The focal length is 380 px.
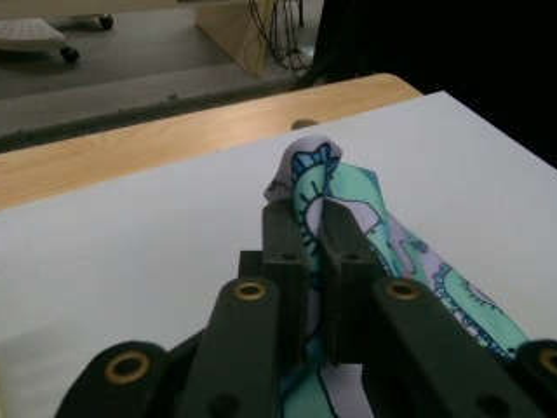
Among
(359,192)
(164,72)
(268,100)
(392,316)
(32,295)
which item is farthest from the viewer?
(164,72)

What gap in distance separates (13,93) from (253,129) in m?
1.301

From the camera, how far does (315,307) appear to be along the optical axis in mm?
90

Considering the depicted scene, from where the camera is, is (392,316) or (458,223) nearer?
(392,316)

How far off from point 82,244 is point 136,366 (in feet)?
0.878

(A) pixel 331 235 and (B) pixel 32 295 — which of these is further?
(B) pixel 32 295

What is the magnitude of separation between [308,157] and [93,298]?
0.225 metres

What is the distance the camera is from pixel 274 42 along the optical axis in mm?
1692

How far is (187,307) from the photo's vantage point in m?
0.274

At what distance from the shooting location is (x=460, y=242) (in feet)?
1.227

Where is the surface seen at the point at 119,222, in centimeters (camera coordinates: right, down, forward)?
(-13.4, 1.1, 31.3)

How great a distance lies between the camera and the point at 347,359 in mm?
81

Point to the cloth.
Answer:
(326, 185)

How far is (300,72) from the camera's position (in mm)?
1785

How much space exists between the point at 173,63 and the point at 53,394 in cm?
165.2

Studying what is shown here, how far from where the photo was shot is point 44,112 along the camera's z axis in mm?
1286

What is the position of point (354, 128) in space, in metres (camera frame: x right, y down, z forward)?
(0.094, -0.101, 0.475)

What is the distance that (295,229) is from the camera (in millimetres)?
95
